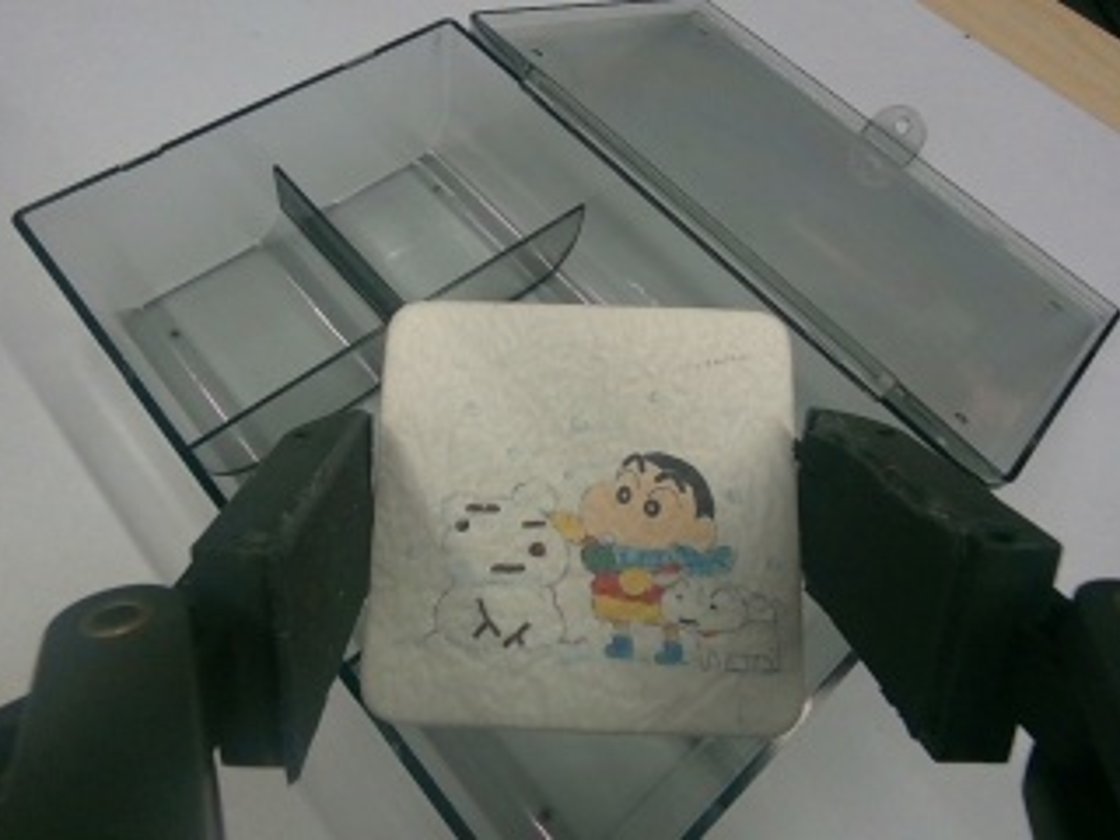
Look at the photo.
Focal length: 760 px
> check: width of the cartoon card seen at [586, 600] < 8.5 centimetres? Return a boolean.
true
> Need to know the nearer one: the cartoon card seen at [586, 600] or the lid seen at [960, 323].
I'd say the cartoon card.
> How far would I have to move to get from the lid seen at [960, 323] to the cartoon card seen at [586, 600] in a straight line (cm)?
Around 19.7 centimetres.
